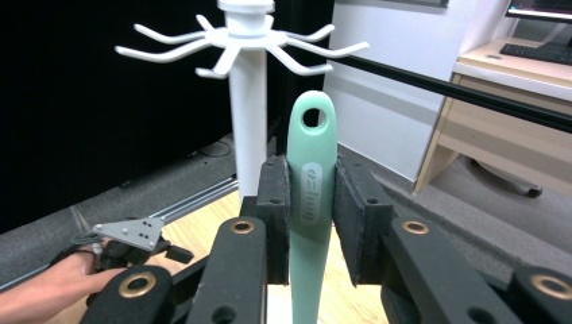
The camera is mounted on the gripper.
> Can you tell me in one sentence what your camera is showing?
My gripper is holding a mint-green utensil by its handle in front of a white rack with curved hooks.
> The mint-green spatula at (310, 203) vs the surface at (65, 142): is the first one farther from the camera? Return JSON.
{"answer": false}
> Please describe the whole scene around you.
My dark gripper jaws hold a mint-green handle upright over a light wooden surface, with a white hook stand just behind it. On the left, a person's hand reaches in next to a metal plate with black parts, against a black backdrop. On the right, beyond a black bar, there is a desk with a keyboard and part of a screen, standing on a grey floor.
